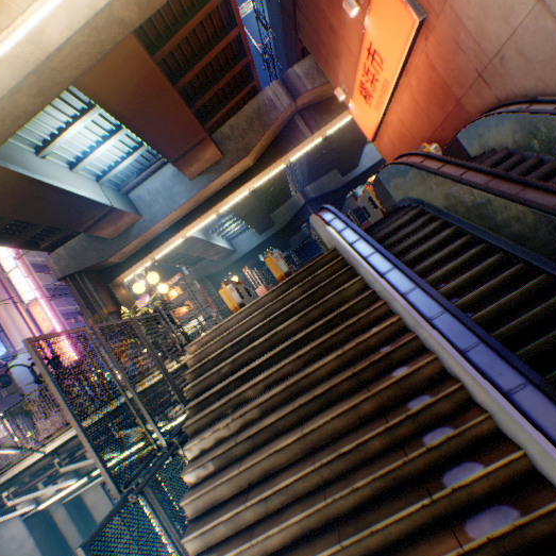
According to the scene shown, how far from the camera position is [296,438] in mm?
4403

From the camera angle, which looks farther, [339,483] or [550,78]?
[550,78]

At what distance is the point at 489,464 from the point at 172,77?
15239 mm

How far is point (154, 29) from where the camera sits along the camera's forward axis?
36.9 ft

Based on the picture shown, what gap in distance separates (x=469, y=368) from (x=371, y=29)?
32.1 ft

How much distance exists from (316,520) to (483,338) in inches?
105

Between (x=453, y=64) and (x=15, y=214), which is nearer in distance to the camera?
(x=453, y=64)

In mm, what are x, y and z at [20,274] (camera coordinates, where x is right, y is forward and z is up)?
(-23866, 30535, 243)

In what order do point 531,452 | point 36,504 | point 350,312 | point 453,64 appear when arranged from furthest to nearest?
point 36,504 → point 453,64 → point 350,312 → point 531,452

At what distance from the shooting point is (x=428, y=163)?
254 inches

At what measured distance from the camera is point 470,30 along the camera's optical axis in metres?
6.95

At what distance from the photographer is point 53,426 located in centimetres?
861

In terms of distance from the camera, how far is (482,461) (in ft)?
10.7

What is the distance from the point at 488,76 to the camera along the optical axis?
23.7 ft

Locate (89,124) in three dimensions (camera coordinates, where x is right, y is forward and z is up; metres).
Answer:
(-7.17, 12.87, 5.79)

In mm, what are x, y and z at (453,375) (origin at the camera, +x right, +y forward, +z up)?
(2041, 4022, -1152)

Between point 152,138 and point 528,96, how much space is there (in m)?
11.7

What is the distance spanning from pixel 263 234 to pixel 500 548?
3773 centimetres

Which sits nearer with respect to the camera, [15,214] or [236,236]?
[15,214]

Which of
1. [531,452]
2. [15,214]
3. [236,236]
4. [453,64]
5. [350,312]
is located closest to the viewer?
[531,452]

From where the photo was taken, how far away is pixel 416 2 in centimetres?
777

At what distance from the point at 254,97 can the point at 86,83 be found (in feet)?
35.2

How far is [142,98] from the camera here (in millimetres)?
11130
